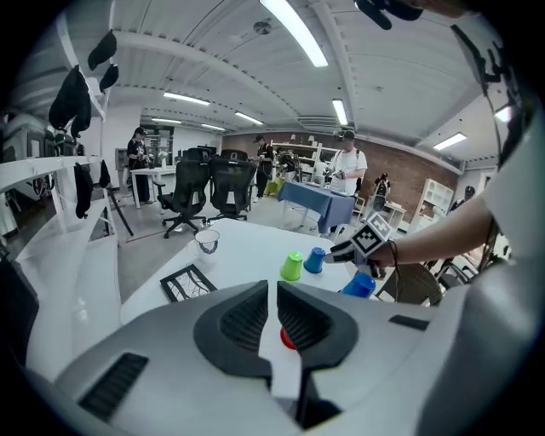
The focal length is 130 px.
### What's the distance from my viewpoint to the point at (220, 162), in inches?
Looks like 49.1 inches.

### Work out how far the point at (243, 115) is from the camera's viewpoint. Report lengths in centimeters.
Somewhere near 350.8 centimeters.

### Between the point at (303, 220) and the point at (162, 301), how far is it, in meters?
It comes to 2.362 meters.

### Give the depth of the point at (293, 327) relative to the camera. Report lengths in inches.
Maybe 3.2 inches.

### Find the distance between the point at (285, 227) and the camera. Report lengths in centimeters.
The camera is 224.3 centimeters from the point at (285, 227).

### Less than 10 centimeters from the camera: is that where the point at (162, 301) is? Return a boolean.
False

